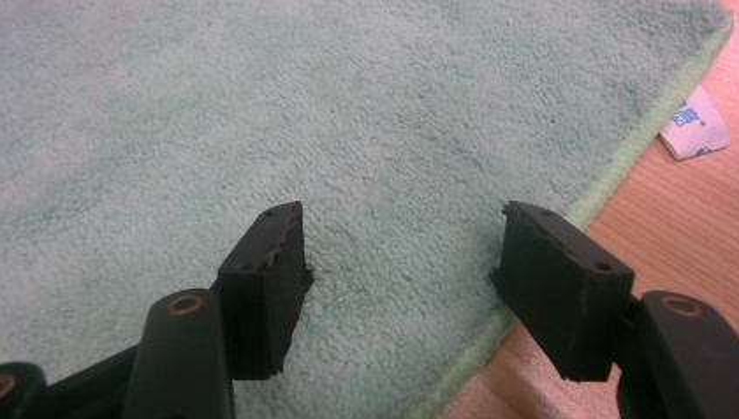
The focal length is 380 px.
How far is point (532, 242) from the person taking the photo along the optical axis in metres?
0.079

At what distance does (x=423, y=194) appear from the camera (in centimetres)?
10.8

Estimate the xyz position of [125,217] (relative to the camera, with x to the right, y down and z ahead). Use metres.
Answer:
(-0.073, 0.002, 0.114)

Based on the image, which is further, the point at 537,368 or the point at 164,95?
the point at 164,95

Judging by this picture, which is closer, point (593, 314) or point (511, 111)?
point (593, 314)

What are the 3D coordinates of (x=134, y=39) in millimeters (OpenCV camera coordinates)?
(-99, -72, 161)

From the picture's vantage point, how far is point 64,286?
100mm

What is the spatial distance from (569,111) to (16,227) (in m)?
0.171

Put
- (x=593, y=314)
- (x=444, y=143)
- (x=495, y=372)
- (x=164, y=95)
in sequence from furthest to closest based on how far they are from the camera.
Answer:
1. (x=164, y=95)
2. (x=444, y=143)
3. (x=495, y=372)
4. (x=593, y=314)

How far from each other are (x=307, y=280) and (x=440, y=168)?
0.165 feet

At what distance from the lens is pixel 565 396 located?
93 mm

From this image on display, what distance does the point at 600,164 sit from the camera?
10.7cm

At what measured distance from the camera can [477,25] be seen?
15.1 centimetres

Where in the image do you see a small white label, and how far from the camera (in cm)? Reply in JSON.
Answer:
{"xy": [695, 129], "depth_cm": 13.0}

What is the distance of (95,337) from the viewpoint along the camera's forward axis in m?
0.095

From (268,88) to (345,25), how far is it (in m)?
0.045

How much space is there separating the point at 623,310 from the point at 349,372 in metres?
0.056

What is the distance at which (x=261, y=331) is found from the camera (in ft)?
0.224
